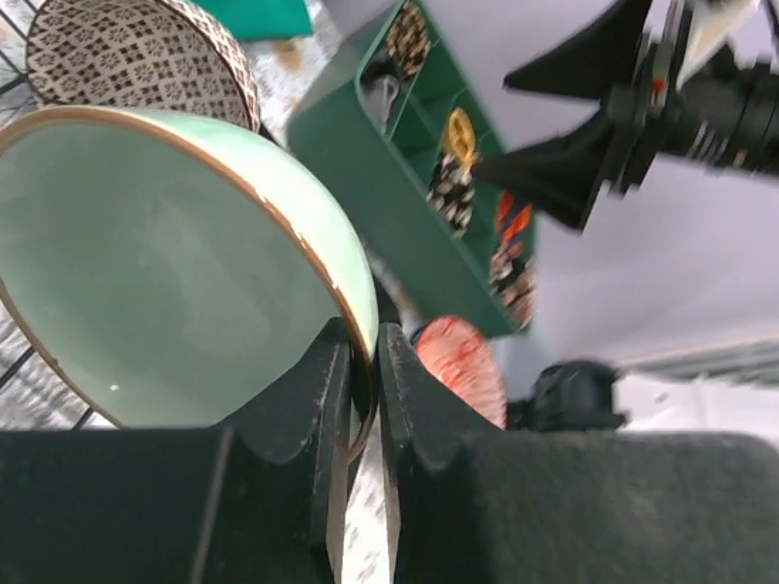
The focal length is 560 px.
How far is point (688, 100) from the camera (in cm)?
28.6
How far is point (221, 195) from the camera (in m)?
0.158
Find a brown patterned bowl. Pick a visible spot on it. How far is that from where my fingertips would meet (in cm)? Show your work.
Where the fingertips would meet: pixel (364, 332), depth ≈ 14.9 cm
Brown patterned bowl: pixel (127, 46), depth ≈ 28.6 cm
Forward = object depth - fingertip depth = 28.6 - 14.9 = 13.7 cm
Right of the fingertips ≈ -12.4 cm
Down from the fingertips ≈ -13.1 cm
Distance = √(forward² + right² + down²) = √(13.7² + (-12.4)² + (-13.1)²) = 22.7 cm
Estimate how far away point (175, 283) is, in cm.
19.0
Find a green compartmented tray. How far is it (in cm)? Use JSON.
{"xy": [375, 171], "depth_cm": 44.2}
